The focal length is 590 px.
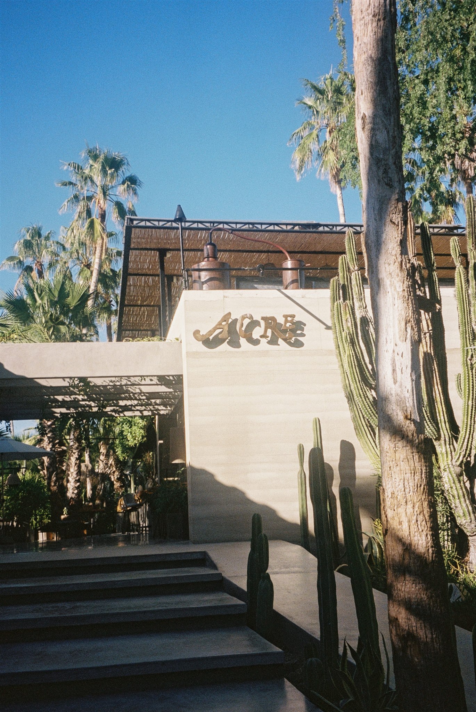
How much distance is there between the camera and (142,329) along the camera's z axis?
18469mm

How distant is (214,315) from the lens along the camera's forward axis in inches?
373

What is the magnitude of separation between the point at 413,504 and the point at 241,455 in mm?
6049

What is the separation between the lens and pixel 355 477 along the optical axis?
9.39m

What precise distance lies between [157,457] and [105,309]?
894 cm

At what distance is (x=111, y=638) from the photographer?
4969 millimetres

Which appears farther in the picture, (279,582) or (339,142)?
(339,142)

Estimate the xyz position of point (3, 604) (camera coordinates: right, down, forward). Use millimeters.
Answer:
(-2459, 2597, 6207)

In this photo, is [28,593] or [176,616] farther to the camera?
[28,593]

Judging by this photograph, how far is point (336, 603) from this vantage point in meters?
3.85

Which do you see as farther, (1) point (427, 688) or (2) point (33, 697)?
(2) point (33, 697)

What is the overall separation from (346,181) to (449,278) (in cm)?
558

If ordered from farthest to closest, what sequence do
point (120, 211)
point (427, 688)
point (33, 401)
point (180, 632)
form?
point (120, 211) > point (33, 401) > point (180, 632) > point (427, 688)

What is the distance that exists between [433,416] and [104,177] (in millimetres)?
19662

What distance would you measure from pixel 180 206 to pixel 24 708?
7.97 m

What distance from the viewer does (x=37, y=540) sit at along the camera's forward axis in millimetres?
12734

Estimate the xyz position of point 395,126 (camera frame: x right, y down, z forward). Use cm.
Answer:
(98, -143, 369)

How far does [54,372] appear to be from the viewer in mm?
9422

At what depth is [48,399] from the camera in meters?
11.5

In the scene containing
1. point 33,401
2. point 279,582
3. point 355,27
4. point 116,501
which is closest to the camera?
point 355,27

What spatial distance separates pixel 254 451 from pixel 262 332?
192 centimetres

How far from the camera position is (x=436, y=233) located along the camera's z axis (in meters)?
12.6

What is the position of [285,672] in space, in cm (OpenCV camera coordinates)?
(36, 239, 447)
